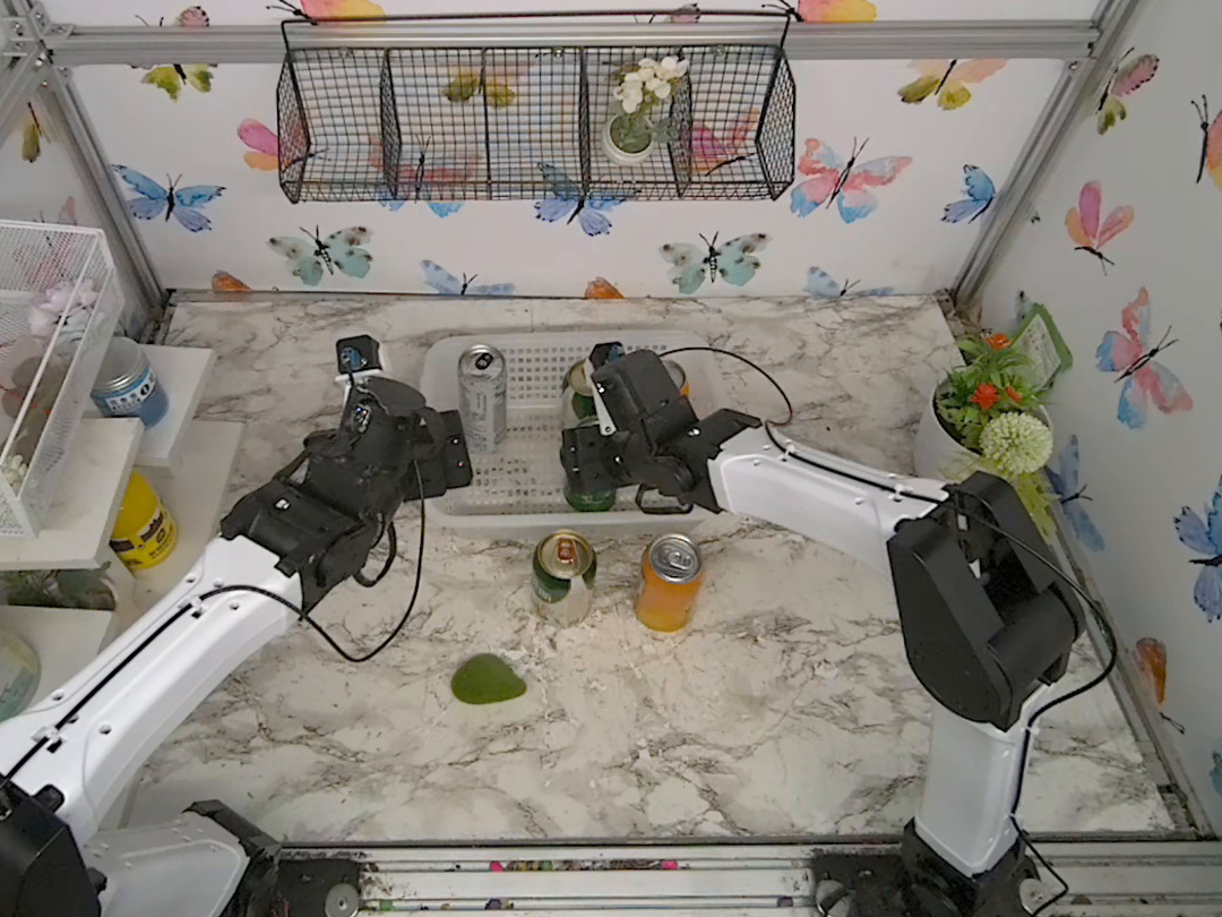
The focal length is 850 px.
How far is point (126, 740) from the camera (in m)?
0.443
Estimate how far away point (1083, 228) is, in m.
1.024
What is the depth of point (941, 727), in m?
0.580
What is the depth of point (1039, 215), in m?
1.110
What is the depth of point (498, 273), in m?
1.235
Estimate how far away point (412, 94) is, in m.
0.986
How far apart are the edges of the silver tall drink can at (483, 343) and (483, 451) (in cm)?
14.0
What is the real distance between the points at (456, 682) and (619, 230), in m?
0.629
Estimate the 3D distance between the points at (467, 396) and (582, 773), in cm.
40.6
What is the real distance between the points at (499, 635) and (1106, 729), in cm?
61.6
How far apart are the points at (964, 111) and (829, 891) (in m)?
0.877
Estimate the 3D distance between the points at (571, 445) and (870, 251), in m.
0.594
